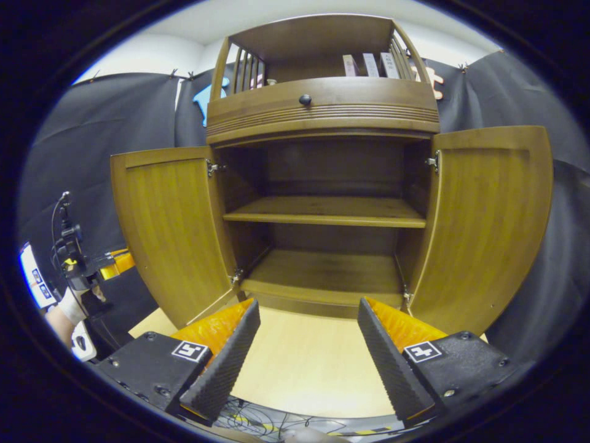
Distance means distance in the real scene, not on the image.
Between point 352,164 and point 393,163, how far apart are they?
0.16 meters

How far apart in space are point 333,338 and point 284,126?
65.6 centimetres

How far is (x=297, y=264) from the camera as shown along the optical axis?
0.78 meters

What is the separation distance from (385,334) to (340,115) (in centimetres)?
42.2

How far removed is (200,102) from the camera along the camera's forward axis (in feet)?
2.92

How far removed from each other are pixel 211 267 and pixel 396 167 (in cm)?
74.2

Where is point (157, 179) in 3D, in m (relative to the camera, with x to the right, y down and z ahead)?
(-0.296, -0.103, 0.334)

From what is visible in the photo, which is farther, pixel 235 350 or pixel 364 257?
pixel 364 257

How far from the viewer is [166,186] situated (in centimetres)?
36.0

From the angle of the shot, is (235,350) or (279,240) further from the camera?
(279,240)

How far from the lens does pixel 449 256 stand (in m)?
0.28

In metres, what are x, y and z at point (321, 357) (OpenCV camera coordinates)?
(0.065, 0.419, 0.412)

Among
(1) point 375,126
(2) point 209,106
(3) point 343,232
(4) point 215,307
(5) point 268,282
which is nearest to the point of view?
(1) point 375,126

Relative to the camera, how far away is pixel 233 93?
20.23 inches

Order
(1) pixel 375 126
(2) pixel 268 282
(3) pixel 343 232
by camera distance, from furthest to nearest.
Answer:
(3) pixel 343 232 > (2) pixel 268 282 > (1) pixel 375 126

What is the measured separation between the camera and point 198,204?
0.46 metres

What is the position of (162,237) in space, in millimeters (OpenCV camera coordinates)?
(-295, 37, 362)

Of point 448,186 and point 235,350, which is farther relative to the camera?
point 448,186

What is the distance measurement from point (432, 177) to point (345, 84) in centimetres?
30.0

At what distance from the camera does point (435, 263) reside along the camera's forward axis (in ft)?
1.08

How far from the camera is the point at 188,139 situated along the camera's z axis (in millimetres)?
948

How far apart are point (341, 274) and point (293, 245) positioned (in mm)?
291

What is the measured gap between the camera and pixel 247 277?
69.3cm
